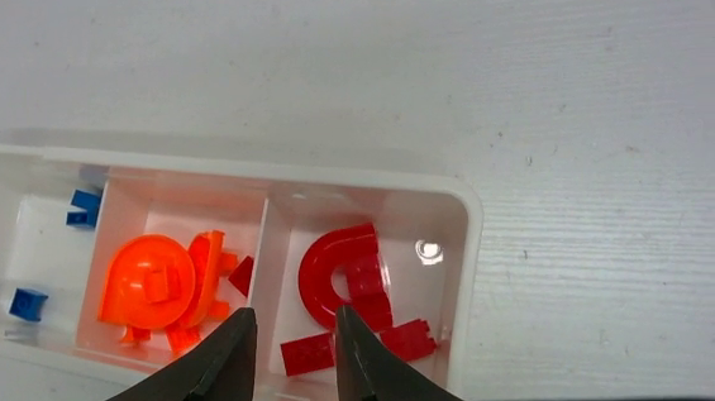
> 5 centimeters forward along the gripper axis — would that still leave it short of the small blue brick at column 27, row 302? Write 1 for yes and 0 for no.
1
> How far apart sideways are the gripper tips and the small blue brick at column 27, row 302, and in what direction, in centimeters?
Laterally, the small blue brick at column 27, row 302 lies away from the gripper tips by 16.0 centimeters to the left.
